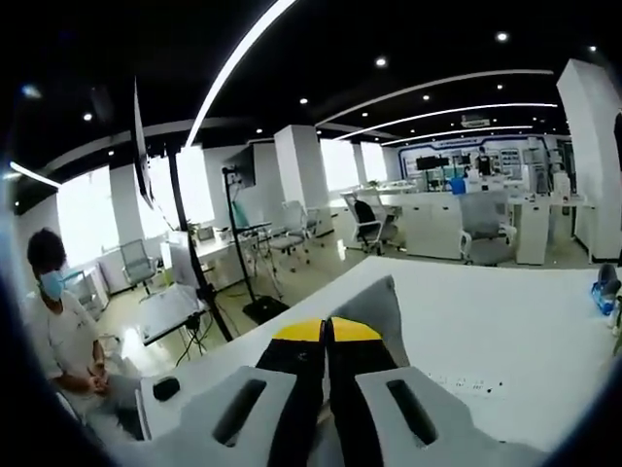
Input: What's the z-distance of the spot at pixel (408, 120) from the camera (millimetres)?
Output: 4591
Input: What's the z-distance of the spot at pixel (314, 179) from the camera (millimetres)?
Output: 4494
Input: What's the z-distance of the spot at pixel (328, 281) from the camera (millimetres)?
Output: 2413
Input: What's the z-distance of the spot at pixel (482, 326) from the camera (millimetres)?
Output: 388
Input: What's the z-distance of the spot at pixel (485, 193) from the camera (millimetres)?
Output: 1653
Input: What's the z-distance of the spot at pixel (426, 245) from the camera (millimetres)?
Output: 2427
